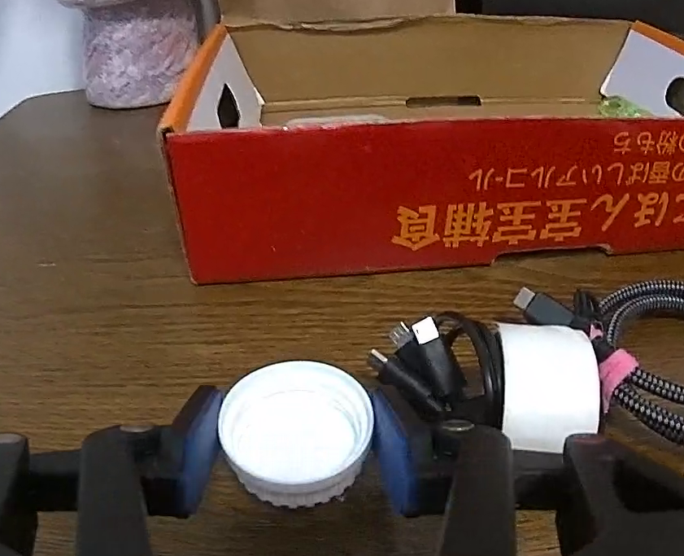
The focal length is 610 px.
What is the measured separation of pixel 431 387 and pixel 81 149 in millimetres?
334

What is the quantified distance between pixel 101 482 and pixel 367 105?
40.5 centimetres

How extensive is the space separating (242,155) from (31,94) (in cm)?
49.6

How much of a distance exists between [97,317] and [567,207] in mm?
209

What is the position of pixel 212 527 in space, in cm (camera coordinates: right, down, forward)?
(-3.6, 7.2, 16.2)

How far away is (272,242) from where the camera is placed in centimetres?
25.0

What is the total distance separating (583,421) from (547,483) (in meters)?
0.049

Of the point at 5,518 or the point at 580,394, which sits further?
the point at 580,394

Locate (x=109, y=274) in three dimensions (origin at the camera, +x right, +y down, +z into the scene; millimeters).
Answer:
(-109, -1, 272)

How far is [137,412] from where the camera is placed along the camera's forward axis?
20.0 cm

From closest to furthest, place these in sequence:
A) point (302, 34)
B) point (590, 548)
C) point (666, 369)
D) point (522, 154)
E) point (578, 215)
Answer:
point (590, 548) → point (666, 369) → point (522, 154) → point (578, 215) → point (302, 34)

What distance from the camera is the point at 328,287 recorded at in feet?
0.848

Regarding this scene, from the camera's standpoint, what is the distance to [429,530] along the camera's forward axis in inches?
6.33

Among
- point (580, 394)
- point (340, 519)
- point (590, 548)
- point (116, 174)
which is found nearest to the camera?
point (590, 548)

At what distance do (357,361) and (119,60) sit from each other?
369 millimetres

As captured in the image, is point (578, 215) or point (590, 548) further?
point (578, 215)

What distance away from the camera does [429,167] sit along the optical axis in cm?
23.4

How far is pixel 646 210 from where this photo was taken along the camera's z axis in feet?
0.843

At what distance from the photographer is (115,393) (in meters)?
0.208

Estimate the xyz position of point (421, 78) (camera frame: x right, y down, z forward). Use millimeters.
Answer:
(62, -152, 445)

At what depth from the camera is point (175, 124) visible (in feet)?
0.744

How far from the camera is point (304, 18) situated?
485 mm

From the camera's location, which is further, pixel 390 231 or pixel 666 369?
pixel 390 231
